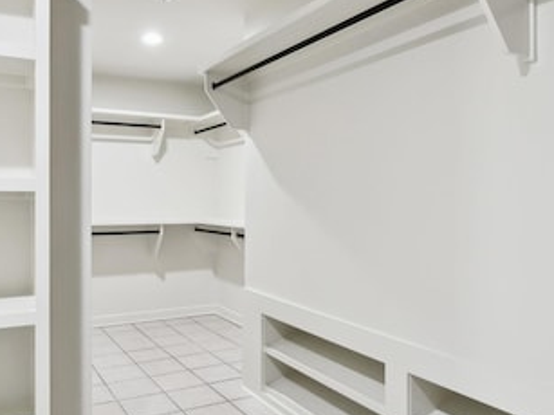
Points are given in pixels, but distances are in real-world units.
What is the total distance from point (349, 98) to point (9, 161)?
1563 mm

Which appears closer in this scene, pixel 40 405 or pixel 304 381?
pixel 40 405

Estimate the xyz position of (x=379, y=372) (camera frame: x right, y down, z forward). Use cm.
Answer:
(50, 83, 255)

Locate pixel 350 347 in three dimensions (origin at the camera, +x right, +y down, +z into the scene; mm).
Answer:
(329, 659, 2362)

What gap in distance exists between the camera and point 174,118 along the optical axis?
15.5 feet

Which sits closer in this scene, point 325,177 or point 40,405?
point 40,405

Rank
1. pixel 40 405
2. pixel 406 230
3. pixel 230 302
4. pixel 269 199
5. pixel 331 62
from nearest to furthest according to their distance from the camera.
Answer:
1. pixel 40 405
2. pixel 406 230
3. pixel 331 62
4. pixel 269 199
5. pixel 230 302

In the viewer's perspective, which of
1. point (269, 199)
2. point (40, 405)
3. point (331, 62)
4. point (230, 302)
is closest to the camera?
point (40, 405)

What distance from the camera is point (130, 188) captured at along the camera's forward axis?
191 inches

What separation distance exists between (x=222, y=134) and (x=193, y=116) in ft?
1.40

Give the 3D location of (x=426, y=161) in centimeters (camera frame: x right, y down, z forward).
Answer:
(58, -19, 203)

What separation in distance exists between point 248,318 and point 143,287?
7.10 ft

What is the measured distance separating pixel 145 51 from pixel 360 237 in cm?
273

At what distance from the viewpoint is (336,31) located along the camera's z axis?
218 centimetres

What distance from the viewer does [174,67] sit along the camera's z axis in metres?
4.61

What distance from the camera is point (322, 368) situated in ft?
8.73

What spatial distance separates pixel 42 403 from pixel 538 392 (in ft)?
4.99

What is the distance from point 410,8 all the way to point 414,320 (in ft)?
4.18

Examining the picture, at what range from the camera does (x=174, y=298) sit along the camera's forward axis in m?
5.12

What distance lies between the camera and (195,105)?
536cm

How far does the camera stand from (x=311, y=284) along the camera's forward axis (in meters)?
2.64

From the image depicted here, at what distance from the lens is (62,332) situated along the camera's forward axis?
67.2 inches

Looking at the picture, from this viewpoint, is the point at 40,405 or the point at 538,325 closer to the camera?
the point at 40,405
